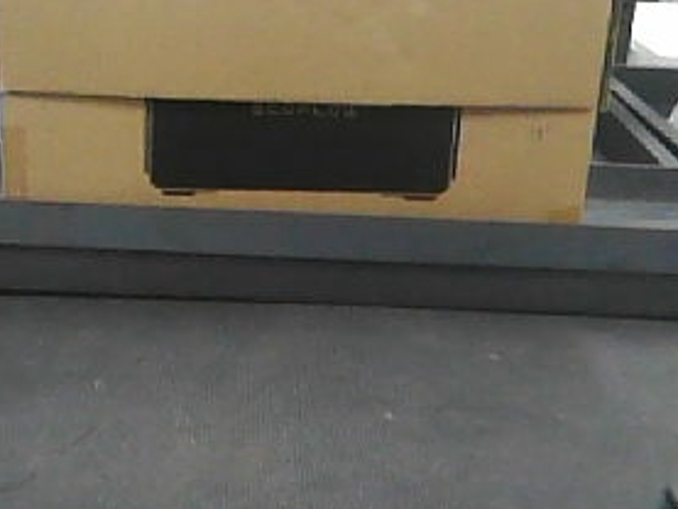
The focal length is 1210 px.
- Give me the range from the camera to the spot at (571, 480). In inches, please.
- 29.7in
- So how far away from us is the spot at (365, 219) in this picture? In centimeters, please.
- 92.9cm
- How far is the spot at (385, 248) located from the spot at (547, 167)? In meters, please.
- 0.147m
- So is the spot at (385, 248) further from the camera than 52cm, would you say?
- yep
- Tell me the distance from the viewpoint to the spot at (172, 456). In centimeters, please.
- 74.0cm
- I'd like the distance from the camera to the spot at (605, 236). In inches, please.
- 37.5in
